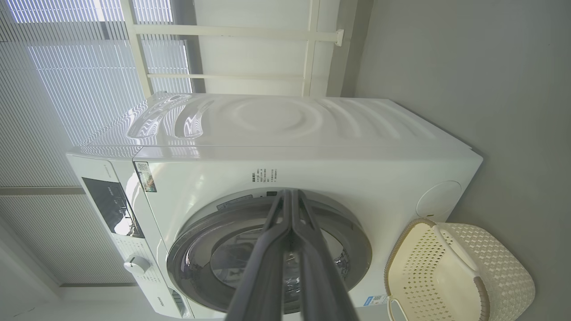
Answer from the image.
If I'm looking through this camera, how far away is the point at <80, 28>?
Approximately 90.1 centimeters

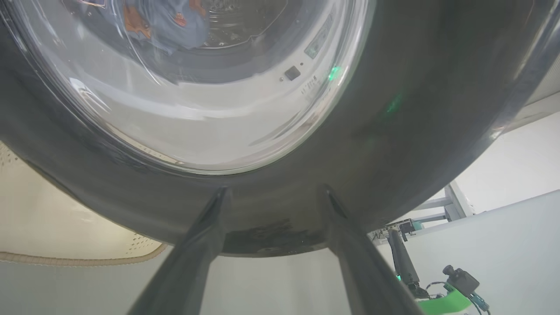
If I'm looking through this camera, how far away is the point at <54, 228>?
Approximately 38.4 centimeters

